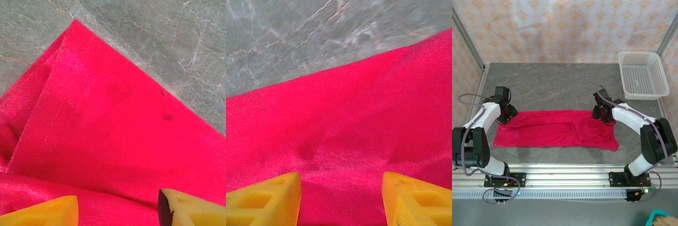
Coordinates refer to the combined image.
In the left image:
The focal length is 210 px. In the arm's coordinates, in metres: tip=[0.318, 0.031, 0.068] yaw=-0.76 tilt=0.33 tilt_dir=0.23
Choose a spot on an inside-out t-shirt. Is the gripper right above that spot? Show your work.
Inside-out t-shirt: pixel (107, 119)
Going straight down, the gripper lands at: (104, 161)
Offset right in the picture ≈ 0.002 m
Offset up in the picture ≈ 0.030 m
Picture right, in the arm's axes = (cos(yaw), sin(yaw)) = (cos(-0.76), sin(-0.76)) = (0.725, -0.689)
Picture up, in the arm's axes = (-sin(yaw), cos(yaw)) = (0.689, 0.725)
Move = offset right × picture right + offset up × picture up = 0.002 × (0.725, -0.689) + 0.030 × (0.689, 0.725) = (0.022, 0.020) m
New position = tip + move = (0.318, 0.031) + (0.022, 0.020) = (0.340, 0.051) m
Length of the move = √(0.022² + 0.020²) = 0.030 m
Lined up (within 0.02 m)? 0.030 ≥ 0.02, so no
